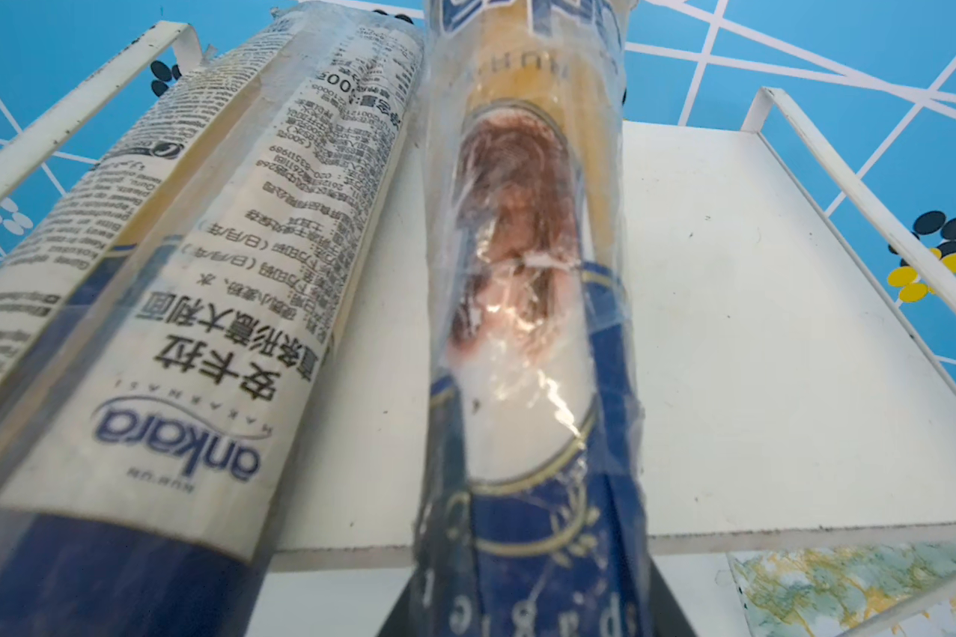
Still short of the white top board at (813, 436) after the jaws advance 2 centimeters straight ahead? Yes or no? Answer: Yes
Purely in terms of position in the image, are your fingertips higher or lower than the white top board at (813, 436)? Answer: Lower
